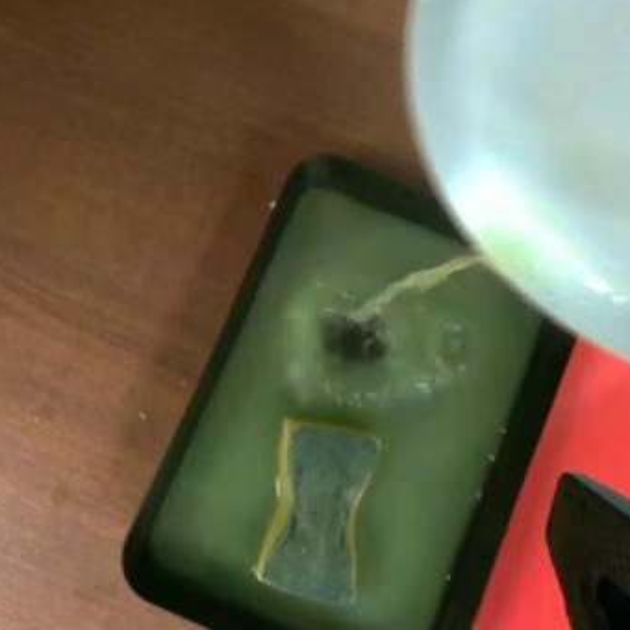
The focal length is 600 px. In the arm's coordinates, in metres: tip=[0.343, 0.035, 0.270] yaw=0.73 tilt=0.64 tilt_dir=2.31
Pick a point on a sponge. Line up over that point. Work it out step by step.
Sponge: at (304, 566)
Where the gripper would land: (256, 437)
Offset right in the image ≈ 0.029 m
Offset up in the image ≈ -0.073 m
Image right, in the arm's axes = (cos(yaw), sin(yaw)) = (cos(0.73), sin(0.73)) = (0.745, 0.667)
Image up, in the arm's axes = (-sin(yaw), cos(yaw)) = (-0.667, 0.745)
Move = offset right × image right + offset up × image up = 0.029 × (0.745, 0.667) + (-0.073) × (-0.667, 0.745) = (0.070, -0.035) m
Goal = tip + move = (0.343, 0.035) + (0.070, -0.035) = (0.413, 0.000) m
Distance to move = √(0.070² + (-0.035)²) = 0.078 m
Already lined up (within 0.02 m)? 0.078 ≥ 0.02, so no
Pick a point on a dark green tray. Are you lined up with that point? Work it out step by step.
Dark green tray: at (328, 173)
Where the gripper would land: (256, 437)
Offset right in the image ≈ 0.043 m
Offset up in the image ≈ 0.163 m
Image right, in the arm's axes = (cos(yaw), sin(yaw)) = (cos(0.73), sin(0.73)) = (0.745, 0.667)
Image up, in the arm's axes = (-sin(yaw), cos(yaw)) = (-0.667, 0.745)
Move = offset right × image right + offset up × image up = 0.043 × (0.745, 0.667) + 0.163 × (-0.667, 0.745) = (-0.077, 0.150) m
Goal = tip + move = (0.343, 0.035) + (-0.077, 0.150) = (0.266, 0.185) m
Distance to move = √((-0.077)² + 0.150²) = 0.169 m
Lined up (within 0.02 m)? 0.169 ≥ 0.02, so no
